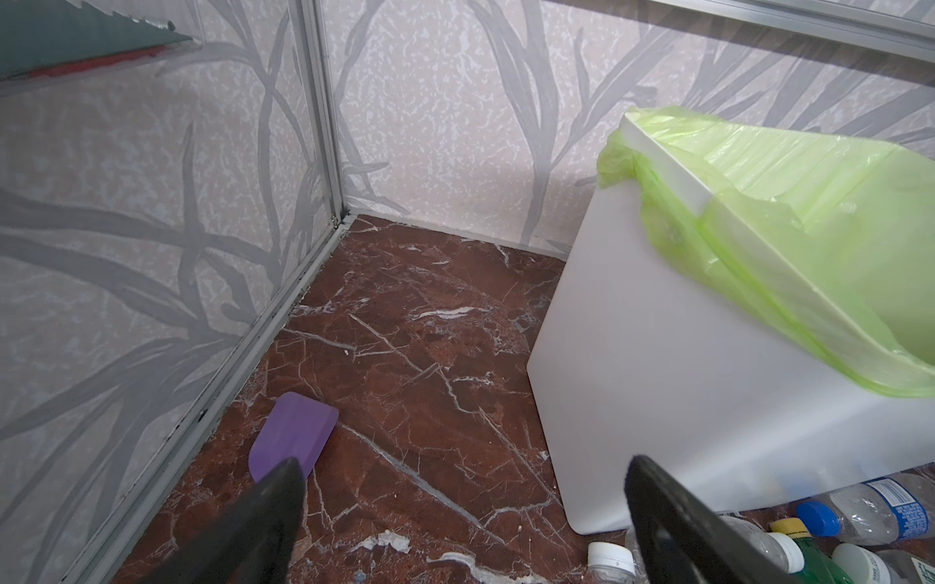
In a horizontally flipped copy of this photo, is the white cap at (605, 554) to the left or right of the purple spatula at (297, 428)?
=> left
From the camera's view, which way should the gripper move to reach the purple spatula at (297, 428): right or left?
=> left
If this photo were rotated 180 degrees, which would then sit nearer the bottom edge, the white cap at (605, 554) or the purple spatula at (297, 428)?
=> the purple spatula
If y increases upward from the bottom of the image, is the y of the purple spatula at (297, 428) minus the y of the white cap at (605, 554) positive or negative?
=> positive
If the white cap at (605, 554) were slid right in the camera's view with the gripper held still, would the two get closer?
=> no
